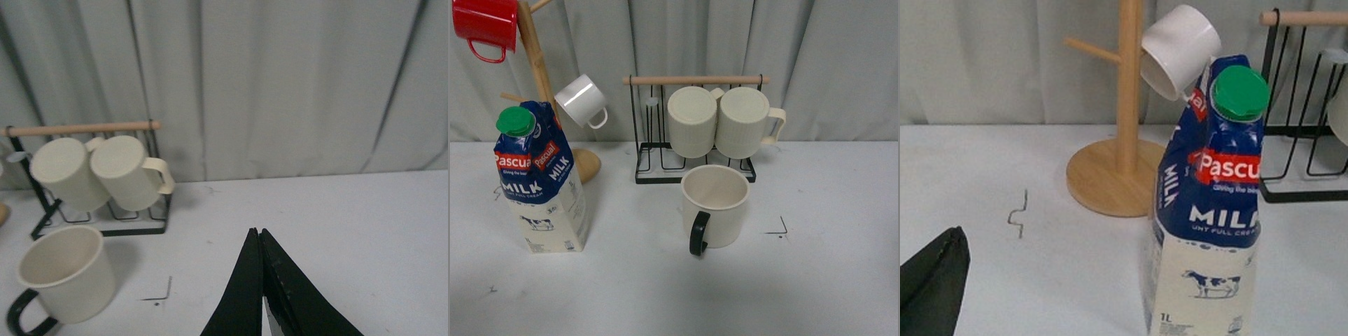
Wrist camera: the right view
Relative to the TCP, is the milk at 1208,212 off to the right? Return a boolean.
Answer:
true
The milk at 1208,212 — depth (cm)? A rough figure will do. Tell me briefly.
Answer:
Maybe 29 cm.
